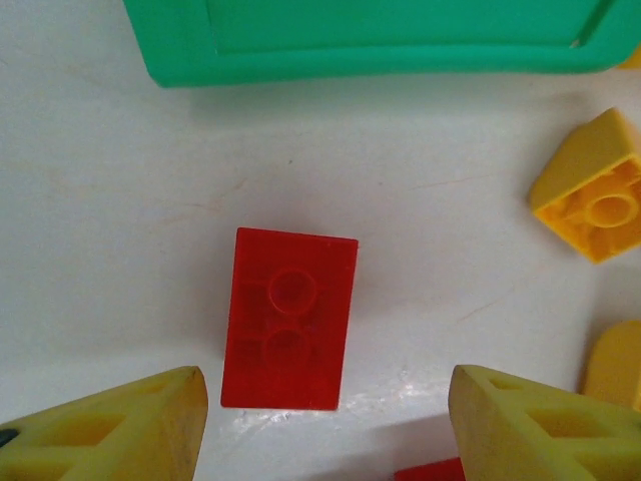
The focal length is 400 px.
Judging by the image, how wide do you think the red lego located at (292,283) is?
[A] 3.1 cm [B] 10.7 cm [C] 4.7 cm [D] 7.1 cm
A
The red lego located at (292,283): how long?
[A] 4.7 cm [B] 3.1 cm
A
